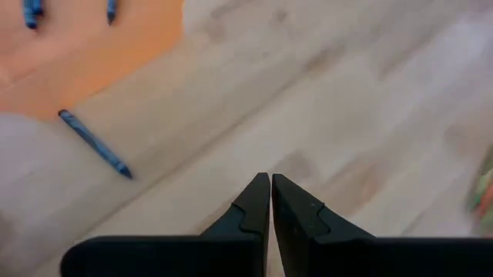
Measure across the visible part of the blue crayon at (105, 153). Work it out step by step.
Physical size ≈ 9.4 cm
Opposite edges: (61, 110), (131, 178)
Size in pixels = √((131 − 61)² + (178 − 110)²) = 98 px
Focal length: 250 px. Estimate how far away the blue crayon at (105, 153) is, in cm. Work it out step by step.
Depth = focal length × physical size / size in pixels = 250 × 9.4 / 98 = 24.0 cm
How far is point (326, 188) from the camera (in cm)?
24.7
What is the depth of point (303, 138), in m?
0.26
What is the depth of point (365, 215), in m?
0.25
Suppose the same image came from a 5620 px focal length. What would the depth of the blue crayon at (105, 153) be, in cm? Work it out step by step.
Depth = focal length × physical size / size in pixels = 5620 × 9.4 / 98 = 539.1 cm
